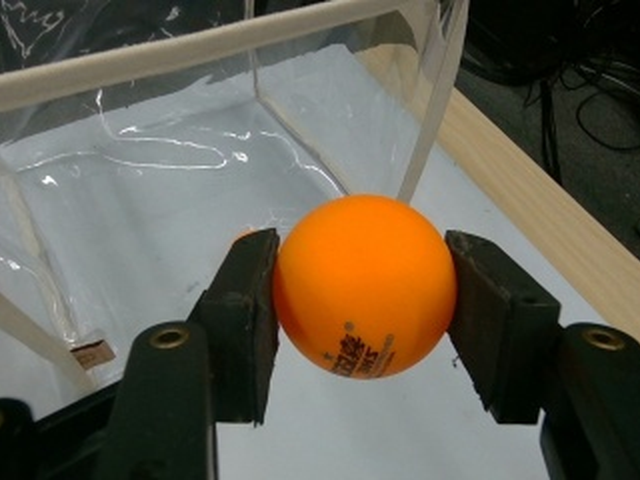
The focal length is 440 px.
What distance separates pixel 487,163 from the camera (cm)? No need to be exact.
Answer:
45 centimeters.
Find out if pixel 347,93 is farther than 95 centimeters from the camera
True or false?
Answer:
False.
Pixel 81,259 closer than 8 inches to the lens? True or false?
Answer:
False.
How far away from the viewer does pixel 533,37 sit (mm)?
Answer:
1385 millimeters.
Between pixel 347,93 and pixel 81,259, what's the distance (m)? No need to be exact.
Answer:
0.29 meters.
